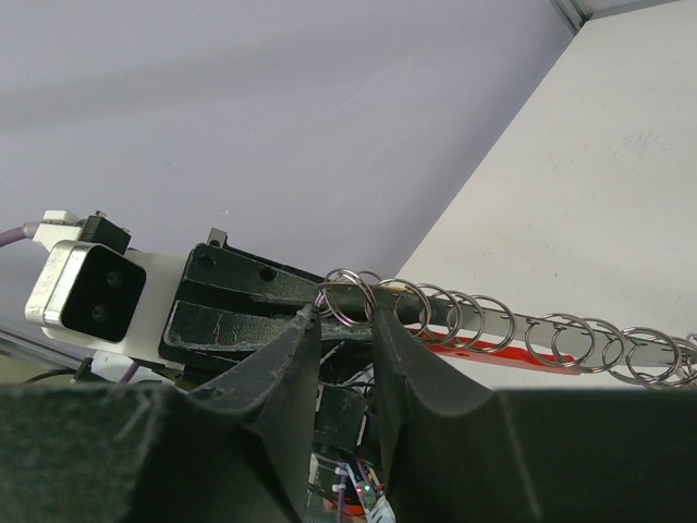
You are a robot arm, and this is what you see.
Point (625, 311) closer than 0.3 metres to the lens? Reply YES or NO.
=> NO
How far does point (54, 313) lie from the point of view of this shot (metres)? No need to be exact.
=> 0.18
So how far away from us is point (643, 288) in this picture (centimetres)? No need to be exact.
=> 43
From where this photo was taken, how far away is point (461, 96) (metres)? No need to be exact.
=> 0.77
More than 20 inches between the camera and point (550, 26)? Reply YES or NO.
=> YES
